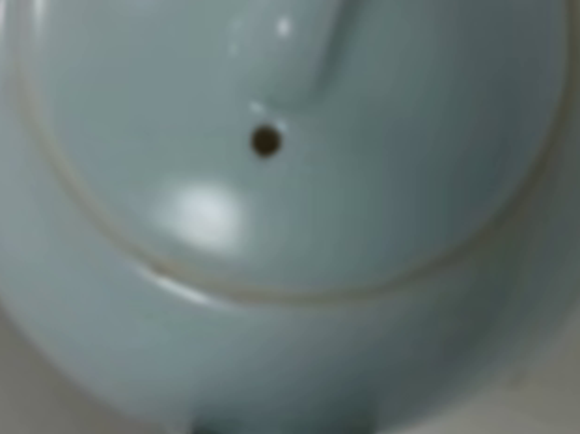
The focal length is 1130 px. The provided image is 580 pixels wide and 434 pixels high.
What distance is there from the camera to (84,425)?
37.0 centimetres

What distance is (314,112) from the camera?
95 millimetres

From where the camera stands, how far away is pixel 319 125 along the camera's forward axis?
95 millimetres

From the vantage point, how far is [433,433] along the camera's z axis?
27.0 cm

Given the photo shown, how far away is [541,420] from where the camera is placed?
0.24 meters

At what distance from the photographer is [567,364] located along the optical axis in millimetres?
229

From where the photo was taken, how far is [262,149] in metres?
0.10

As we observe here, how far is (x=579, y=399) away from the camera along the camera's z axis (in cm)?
23.2
